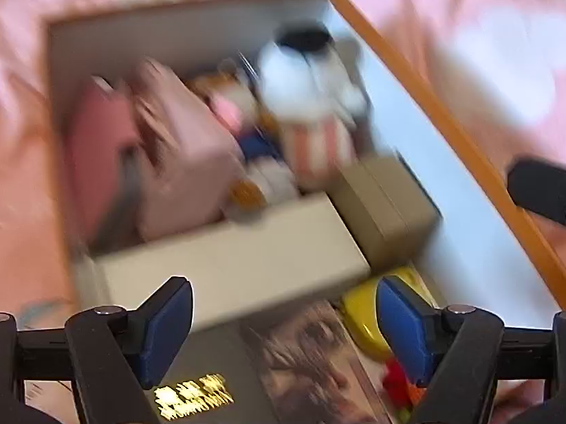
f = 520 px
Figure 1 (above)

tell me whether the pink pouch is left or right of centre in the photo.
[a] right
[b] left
b
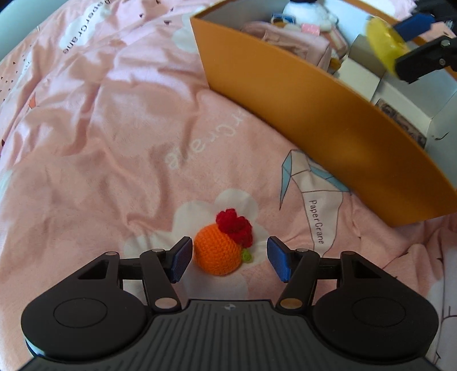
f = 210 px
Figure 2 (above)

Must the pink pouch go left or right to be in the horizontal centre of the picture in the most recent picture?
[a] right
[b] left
b
